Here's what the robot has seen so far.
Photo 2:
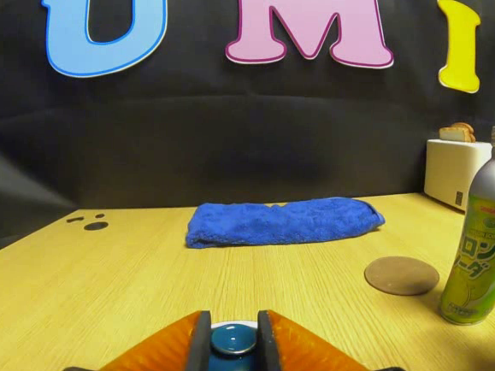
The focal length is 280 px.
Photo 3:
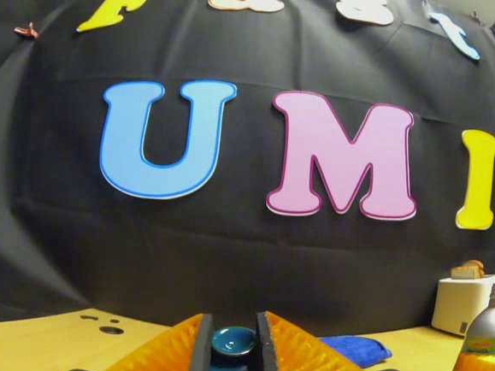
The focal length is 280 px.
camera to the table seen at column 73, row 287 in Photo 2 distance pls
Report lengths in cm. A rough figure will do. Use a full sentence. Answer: Measured from the camera, the table seen at column 73, row 287 in Photo 2 is 27 centimeters away.
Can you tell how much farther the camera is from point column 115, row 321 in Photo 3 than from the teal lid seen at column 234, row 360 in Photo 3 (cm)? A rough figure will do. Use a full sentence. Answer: With the teal lid seen at column 234, row 360 in Photo 3 set to zero depth, point column 115, row 321 in Photo 3 sits at 44 centimeters.
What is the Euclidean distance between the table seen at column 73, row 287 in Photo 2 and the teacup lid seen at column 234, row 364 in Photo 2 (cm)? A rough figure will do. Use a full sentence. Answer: The teacup lid seen at column 234, row 364 in Photo 2 lies at a distance from the table seen at column 73, row 287 in Photo 2 of about 28 centimeters.
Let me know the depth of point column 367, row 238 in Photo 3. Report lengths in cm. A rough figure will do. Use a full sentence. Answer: From the lens, point column 367, row 238 in Photo 3 is about 55 centimeters away.
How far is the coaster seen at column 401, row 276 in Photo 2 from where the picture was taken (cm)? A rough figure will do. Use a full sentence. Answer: The depth of the coaster seen at column 401, row 276 in Photo 2 is 27 centimeters.
